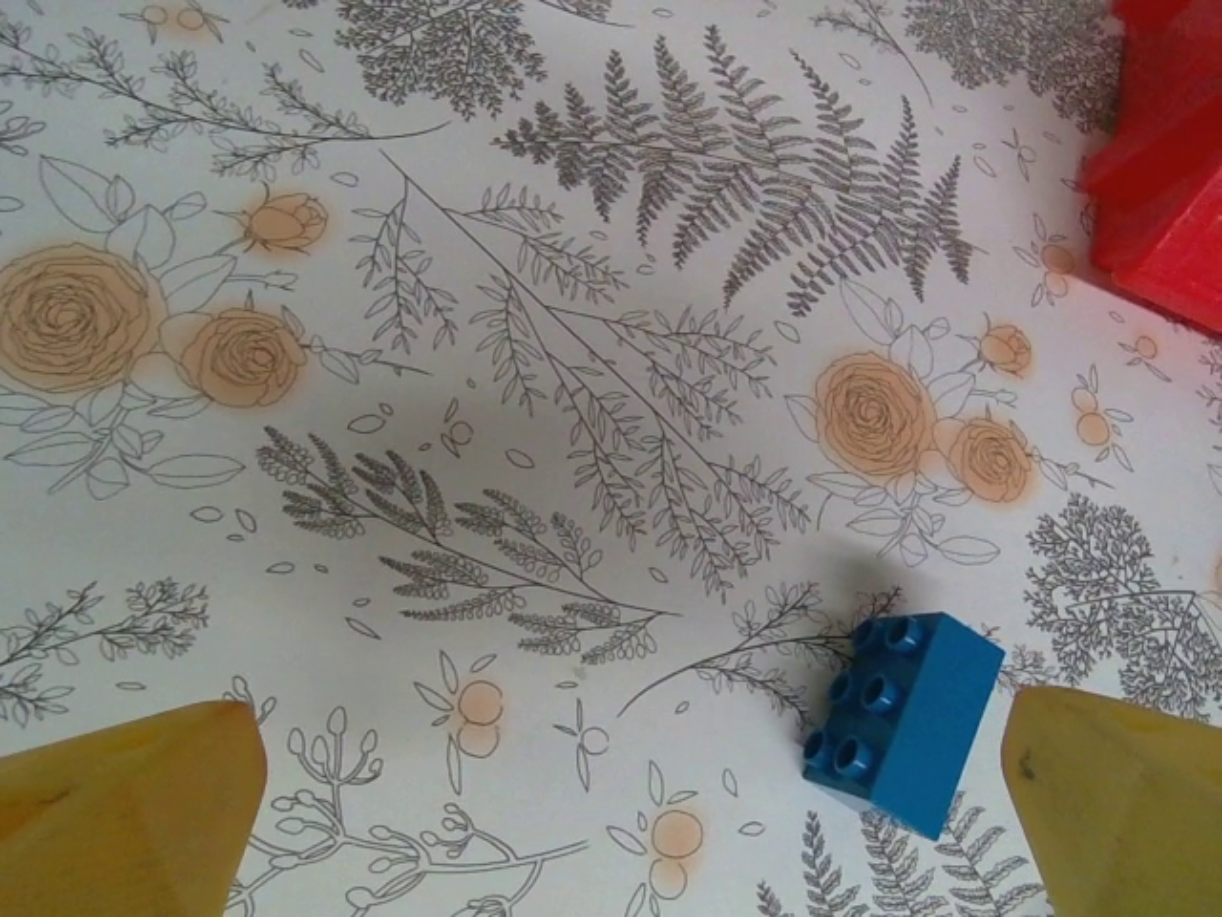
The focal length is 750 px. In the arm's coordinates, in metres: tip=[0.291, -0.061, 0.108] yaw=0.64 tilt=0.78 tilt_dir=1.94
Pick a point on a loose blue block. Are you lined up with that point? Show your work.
Loose blue block: pixel (904, 725)
Spot straight below the gripper: (531, 710)
Error right in the image ≈ 0.081 m
Error up in the image ≈ -0.004 m
Image right, in the arm's axes = (cos(yaw), sin(yaw)) = (cos(0.64), sin(0.64)) = (0.802, 0.597)
Image up, in the arm's axes = (-sin(yaw), cos(yaw)) = (-0.597, 0.802)
Move = error right × image right + error up × image up = 0.081 × (0.802, 0.597) + (-0.004) × (-0.597, 0.802) = (0.067, 0.045) m
Goal = tip + move = (0.291, -0.061) + (0.067, 0.045) = (0.358, -0.016) m
Distance to move = √(0.067² + 0.045²) = 0.081 m
Lined up (within 0.02 m)? 0.081 ≥ 0.02, so no
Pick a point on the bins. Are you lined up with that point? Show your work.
Bins: pixel (1165, 172)
Spot straight below the gripper: (531, 710)
Error right in the image ≈ 0.190 m
Error up in the image ≈ 0.156 m
Image right, in the arm's axes = (cos(yaw), sin(yaw)) = (cos(0.64), sin(0.64)) = (0.802, 0.597)
Image up, in the arm's axes = (-sin(yaw), cos(yaw)) = (-0.597, 0.802)
Move = error right × image right + error up × image up = 0.190 × (0.802, 0.597) + 0.156 × (-0.597, 0.802) = (0.059, 0.239) m
Goal = tip + move = (0.291, -0.061) + (0.059, 0.239) = (0.350, 0.178) m
Distance to move = √(0.059² + 0.239²) = 0.246 m
Lined up (within 0.02 m)? 0.246 ≥ 0.02, so no
